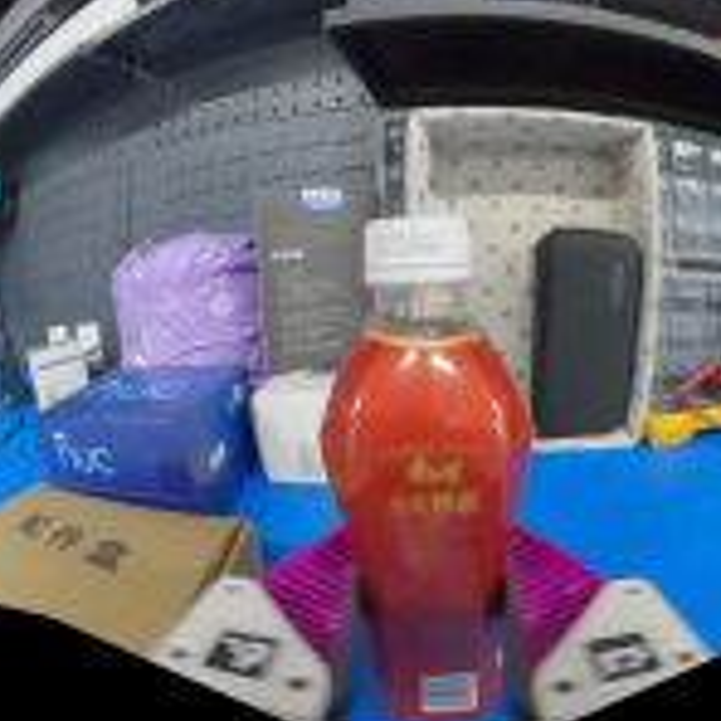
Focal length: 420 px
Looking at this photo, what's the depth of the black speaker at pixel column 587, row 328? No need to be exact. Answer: 37 centimeters or so.
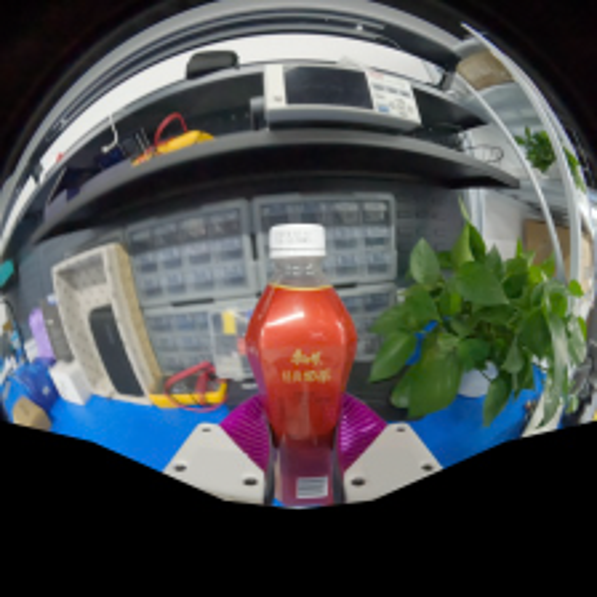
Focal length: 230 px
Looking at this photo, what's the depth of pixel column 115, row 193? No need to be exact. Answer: 27 centimeters or so.
